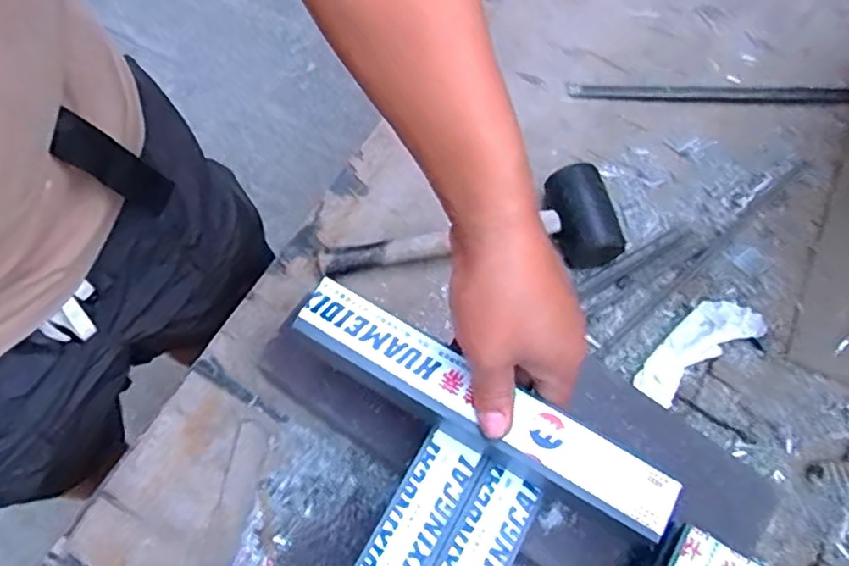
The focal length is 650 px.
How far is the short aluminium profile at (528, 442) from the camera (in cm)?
43.5
